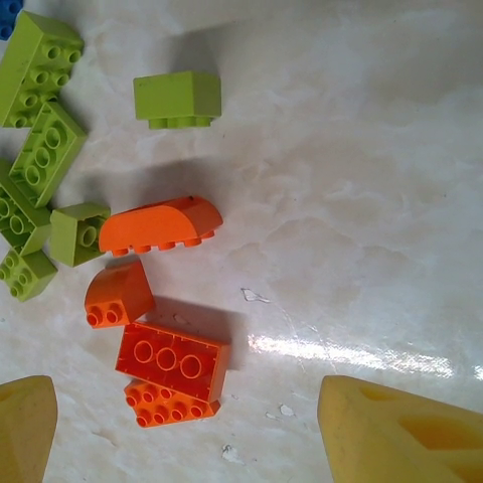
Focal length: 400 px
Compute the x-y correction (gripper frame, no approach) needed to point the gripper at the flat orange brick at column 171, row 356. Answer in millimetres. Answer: Go 8 millimetres to the left and 89 millimetres down.
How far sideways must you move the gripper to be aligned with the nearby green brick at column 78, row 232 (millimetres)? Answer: Looks like 64 millimetres to the left.
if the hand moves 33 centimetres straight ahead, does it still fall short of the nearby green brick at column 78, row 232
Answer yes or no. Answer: No.
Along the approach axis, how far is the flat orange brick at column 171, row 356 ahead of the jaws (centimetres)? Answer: Around 11.4 centimetres to go.
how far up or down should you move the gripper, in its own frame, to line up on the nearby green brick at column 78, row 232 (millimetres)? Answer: It's 25 millimetres down.
